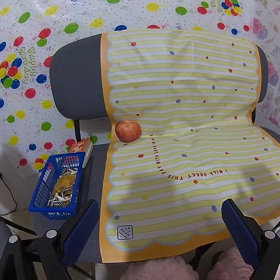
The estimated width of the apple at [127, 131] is 81 millimetres.
